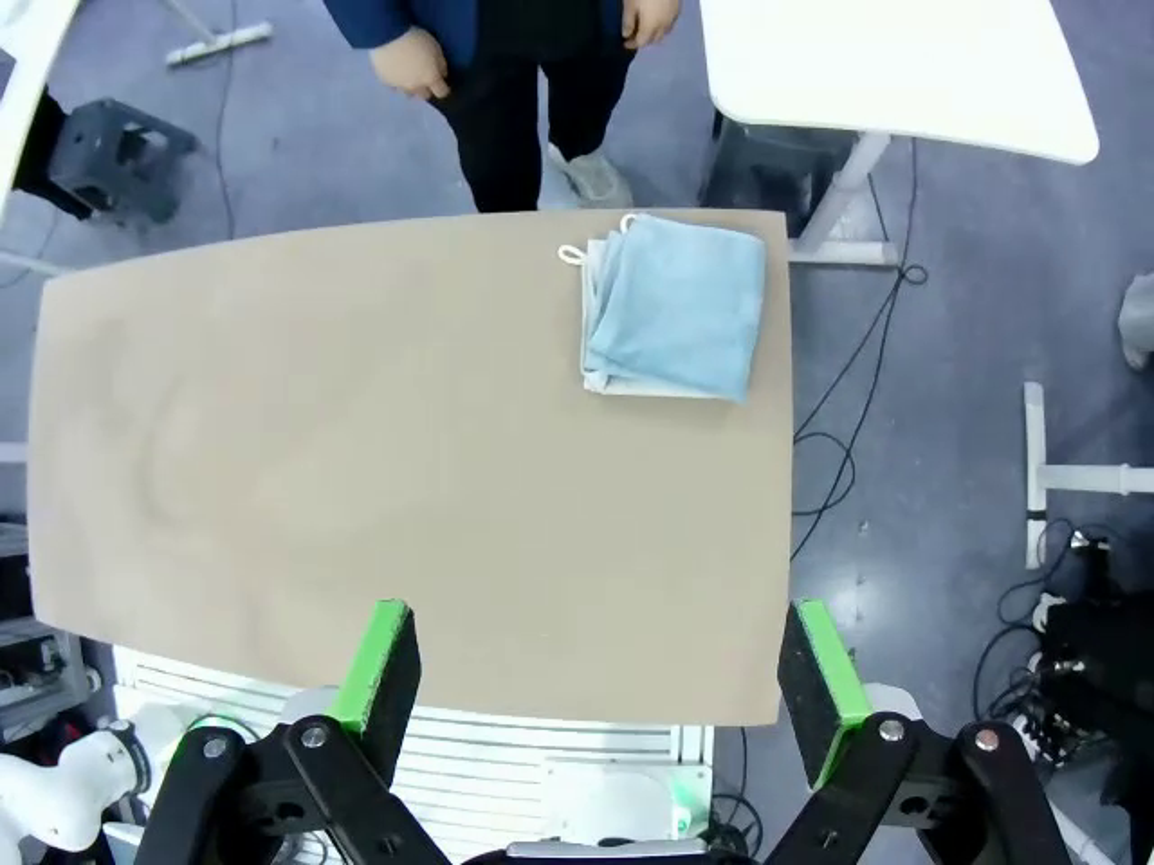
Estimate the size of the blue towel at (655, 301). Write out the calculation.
Real size: about 18.7 cm
Edge pixels: (594, 290), (759, 320)
Apparent size = sqrt((759 - 594)^2 + (320 - 290)^2) = 168 px
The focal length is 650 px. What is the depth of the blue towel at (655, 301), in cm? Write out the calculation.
Distance from the camera = focal length * real size / apparent size = 650 * 18.7 / 168 = 72.4 cm
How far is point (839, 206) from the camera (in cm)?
122.9
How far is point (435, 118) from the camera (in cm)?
170.3
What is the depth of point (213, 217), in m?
1.784
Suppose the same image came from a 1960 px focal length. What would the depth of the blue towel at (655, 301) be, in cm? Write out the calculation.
Distance from the camera = focal length * real size / apparent size = 1960 * 18.7 / 168 = 218.2 cm
